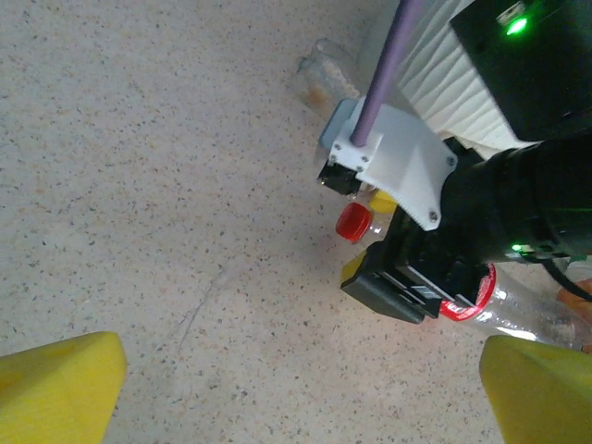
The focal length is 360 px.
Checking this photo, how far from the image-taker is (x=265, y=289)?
0.282m

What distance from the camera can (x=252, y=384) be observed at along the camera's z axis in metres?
0.252

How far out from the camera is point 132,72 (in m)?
0.313

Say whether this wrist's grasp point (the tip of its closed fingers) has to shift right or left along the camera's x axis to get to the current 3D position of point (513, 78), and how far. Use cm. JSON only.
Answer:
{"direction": "right", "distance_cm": 8.1}

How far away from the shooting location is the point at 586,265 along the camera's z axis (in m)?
0.388

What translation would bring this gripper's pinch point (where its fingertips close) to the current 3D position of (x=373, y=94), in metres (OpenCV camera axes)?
(0.032, -0.089, 0.063)

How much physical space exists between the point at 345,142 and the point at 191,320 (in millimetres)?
164

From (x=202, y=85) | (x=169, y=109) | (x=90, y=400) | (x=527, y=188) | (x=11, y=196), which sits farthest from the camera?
(x=202, y=85)

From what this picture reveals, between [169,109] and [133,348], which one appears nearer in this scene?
[133,348]

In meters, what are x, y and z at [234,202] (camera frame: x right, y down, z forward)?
(-0.051, -0.016, 0.301)

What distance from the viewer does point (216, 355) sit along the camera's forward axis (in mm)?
251

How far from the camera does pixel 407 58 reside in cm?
33.2

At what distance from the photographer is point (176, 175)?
0.956 ft

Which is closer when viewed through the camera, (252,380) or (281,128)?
(252,380)

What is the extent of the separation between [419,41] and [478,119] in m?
0.088

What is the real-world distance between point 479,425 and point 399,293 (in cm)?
17.5

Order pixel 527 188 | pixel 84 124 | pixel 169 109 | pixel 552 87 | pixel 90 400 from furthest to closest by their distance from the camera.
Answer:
1. pixel 169 109
2. pixel 84 124
3. pixel 527 188
4. pixel 552 87
5. pixel 90 400

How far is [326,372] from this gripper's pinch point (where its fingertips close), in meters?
0.199

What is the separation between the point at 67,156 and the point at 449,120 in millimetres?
327

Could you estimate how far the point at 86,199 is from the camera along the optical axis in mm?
260

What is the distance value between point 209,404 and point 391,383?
144 mm

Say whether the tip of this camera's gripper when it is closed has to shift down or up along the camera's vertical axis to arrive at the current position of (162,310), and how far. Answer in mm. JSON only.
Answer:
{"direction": "down", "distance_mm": 28}

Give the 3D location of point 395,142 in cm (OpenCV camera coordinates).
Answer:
(5.4, -4.2, 19.3)

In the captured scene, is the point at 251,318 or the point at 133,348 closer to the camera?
the point at 133,348

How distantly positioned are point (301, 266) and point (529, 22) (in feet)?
0.722

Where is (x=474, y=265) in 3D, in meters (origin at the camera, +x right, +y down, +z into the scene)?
(0.105, 0.026, 0.209)

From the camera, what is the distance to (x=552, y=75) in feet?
0.412
